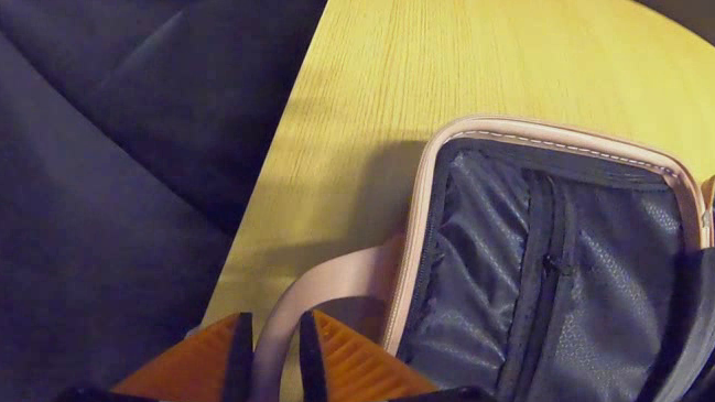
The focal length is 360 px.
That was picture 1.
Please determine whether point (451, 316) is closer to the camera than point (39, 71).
yes
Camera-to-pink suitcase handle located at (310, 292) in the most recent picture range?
15.2 cm
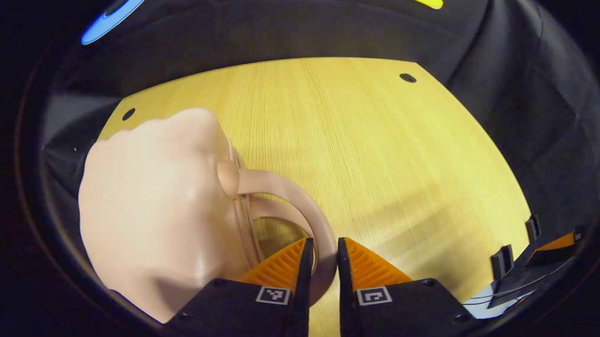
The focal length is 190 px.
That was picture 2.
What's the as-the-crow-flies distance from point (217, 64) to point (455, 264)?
73.1 cm
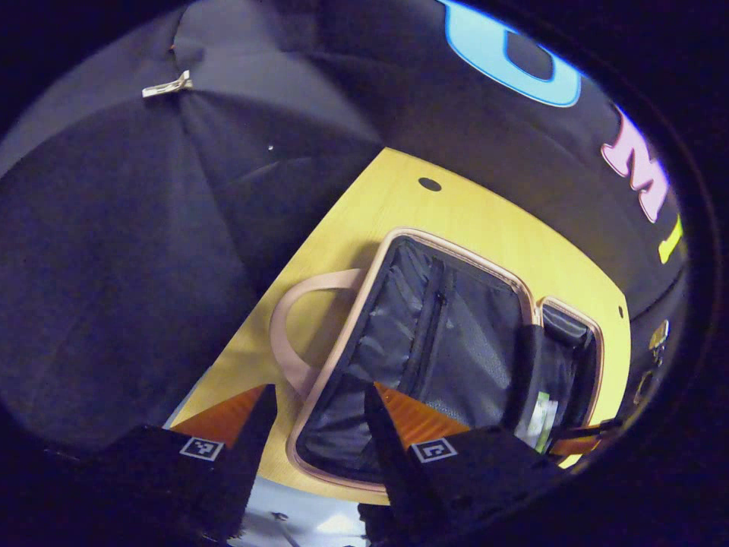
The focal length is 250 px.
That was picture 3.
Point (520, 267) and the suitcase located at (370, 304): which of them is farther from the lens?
point (520, 267)
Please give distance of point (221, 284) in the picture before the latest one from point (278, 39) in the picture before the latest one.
52.6 cm
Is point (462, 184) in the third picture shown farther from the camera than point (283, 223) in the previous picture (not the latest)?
yes
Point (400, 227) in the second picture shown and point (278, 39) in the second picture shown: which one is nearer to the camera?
point (400, 227) in the second picture shown
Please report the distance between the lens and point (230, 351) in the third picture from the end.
10.6 cm
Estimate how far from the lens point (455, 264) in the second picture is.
18.7 cm
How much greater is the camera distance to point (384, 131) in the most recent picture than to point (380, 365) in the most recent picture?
31.4 cm
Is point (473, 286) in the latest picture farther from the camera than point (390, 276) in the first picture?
yes
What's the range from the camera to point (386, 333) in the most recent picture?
23.1 cm
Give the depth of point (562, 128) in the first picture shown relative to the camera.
18.1 cm
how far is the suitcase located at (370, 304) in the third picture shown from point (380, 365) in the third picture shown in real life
6.9 cm
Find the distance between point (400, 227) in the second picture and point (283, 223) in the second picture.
16.2 cm
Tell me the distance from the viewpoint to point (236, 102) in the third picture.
30.2 cm
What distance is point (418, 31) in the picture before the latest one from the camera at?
29.1 cm
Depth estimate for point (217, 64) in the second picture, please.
42.0 cm
